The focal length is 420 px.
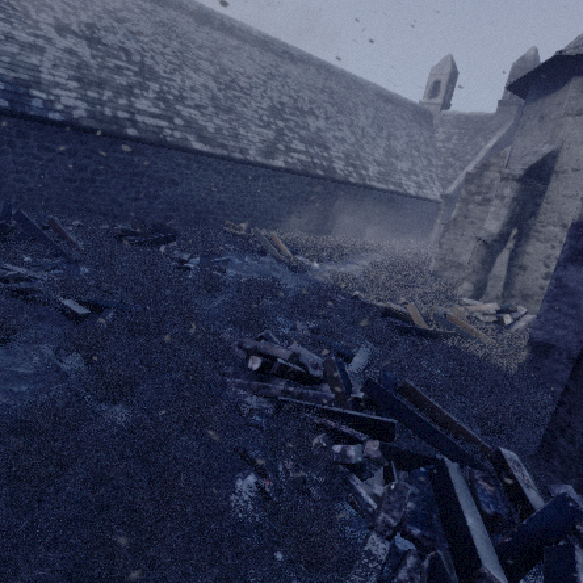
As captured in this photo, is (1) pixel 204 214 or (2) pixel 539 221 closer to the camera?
(2) pixel 539 221

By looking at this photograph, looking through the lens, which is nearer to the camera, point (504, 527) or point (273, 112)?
point (504, 527)

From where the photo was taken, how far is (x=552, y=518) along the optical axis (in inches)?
153

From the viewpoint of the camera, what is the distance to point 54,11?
1162 centimetres

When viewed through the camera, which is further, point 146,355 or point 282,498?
point 146,355

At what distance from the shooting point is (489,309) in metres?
10.6

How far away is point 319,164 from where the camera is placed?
56.1 ft

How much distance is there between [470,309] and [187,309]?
7346mm

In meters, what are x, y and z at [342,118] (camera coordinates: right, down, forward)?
(2.53, -8.80, 20.60)

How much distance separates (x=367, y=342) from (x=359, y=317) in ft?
2.53

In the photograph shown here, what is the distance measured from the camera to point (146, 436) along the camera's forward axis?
406 cm

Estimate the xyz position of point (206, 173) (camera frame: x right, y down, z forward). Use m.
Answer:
(-2.87, -3.98, 13.59)

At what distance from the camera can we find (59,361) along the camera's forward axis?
5220 millimetres

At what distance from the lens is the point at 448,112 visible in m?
29.8

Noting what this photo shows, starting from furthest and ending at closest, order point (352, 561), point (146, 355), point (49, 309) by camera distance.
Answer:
point (49, 309) > point (146, 355) > point (352, 561)

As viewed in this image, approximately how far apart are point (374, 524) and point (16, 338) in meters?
4.75

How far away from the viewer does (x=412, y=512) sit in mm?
4320

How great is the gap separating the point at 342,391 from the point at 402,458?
97 centimetres

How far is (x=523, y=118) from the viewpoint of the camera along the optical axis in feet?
45.8

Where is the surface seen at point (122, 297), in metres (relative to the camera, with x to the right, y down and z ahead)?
(-2.95, 0.08, 7.19)

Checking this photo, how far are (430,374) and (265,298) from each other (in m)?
3.53

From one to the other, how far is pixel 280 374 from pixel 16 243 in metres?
6.56

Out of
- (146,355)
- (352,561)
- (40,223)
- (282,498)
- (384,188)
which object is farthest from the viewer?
(384,188)
